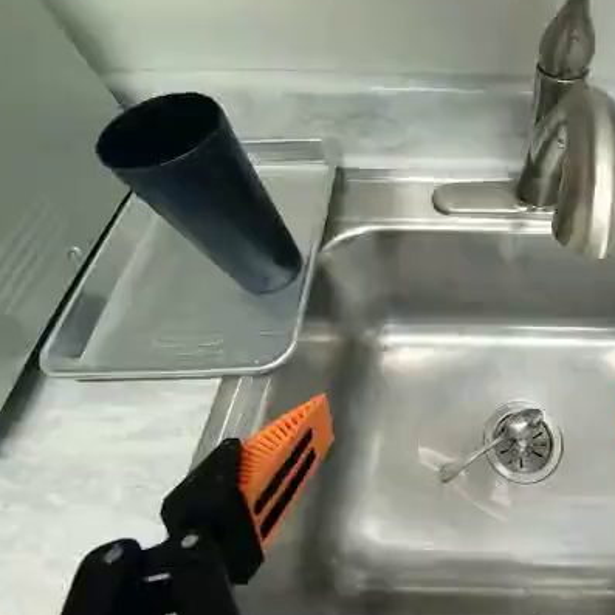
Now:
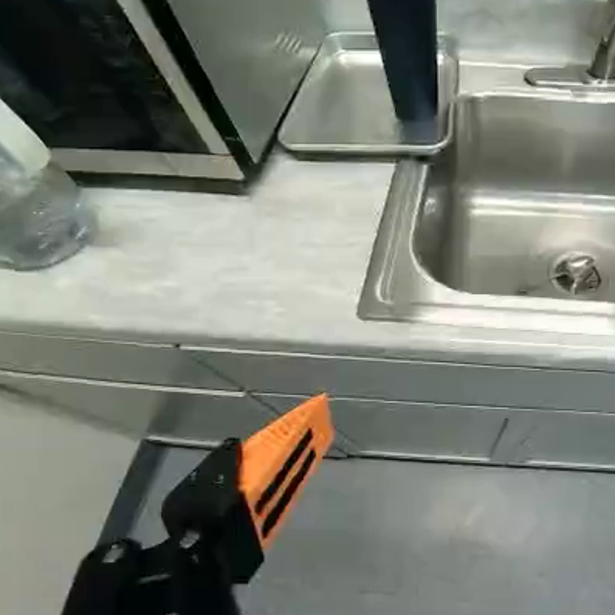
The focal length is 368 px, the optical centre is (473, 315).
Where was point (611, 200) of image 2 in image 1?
[564, 334]
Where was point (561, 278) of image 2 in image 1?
[501, 445]
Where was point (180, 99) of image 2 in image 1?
out of view
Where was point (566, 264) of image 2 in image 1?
[507, 423]
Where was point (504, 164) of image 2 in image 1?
[422, 298]
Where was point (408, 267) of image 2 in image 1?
hidden
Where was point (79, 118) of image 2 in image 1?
out of view
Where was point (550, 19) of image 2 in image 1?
[466, 117]
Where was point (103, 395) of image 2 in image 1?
out of view
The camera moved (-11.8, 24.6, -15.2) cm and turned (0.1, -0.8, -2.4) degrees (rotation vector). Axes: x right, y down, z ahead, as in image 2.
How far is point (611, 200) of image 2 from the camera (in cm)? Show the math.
Same point in image 1: (564, 334)
Lens distortion: small
With the camera's turn undone = (564, 334) rotated by (-0.1, 0.8, 2.4) degrees = (569, 339)
Parallax in y = 339 − 200 = 139 px
Pixels from centre = 339 − 315 = 24 px
Depth = (focal length × move down − pixels from centre × move ahead) ÷ parallax = (368 × 24.6 − 24 × (-15.2)) ÷ 139 = (9052.8 − (-364.8)) ÷ 139 = 9417.6 ÷ 139 = 67.8 cm
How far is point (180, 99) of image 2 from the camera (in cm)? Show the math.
Same point in image 1: out of view, so can't triangulate
Depth ≈ 34.7 cm
